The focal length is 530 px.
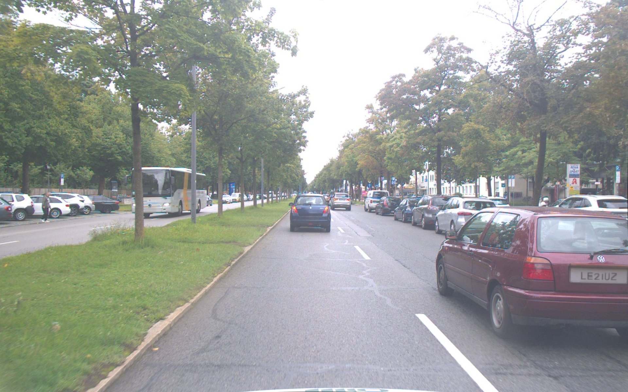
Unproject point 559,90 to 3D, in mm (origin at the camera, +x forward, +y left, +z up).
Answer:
(19523, -8892, 3612)

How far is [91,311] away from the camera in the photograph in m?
5.97

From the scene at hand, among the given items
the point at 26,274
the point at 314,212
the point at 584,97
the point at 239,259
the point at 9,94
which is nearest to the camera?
the point at 26,274

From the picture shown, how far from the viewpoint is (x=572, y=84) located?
17.1m

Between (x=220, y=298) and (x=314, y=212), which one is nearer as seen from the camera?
(x=220, y=298)

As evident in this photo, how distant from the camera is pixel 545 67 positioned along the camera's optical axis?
730 inches

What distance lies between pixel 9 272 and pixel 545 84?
1904 cm

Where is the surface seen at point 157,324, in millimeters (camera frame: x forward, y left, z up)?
(5782, 1770, -1372)

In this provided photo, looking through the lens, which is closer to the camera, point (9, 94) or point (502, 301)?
point (502, 301)

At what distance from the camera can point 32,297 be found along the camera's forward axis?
22.1 ft

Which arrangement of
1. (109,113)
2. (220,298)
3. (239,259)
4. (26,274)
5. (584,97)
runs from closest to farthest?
(220,298)
(26,274)
(239,259)
(584,97)
(109,113)

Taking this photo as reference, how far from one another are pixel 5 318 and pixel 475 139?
23331mm

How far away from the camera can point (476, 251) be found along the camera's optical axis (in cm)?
691

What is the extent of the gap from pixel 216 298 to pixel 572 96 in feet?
46.6

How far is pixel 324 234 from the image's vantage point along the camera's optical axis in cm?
2030

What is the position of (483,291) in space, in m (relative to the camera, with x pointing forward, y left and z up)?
(6.51, -2.03, -1.16)

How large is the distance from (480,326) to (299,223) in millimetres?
14664

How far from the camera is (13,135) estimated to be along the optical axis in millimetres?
30894

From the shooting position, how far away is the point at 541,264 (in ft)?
16.5

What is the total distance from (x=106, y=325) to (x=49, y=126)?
32.7m

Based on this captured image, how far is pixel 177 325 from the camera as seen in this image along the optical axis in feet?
19.8

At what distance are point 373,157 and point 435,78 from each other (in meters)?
29.2

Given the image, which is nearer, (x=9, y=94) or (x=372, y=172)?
(x=9, y=94)
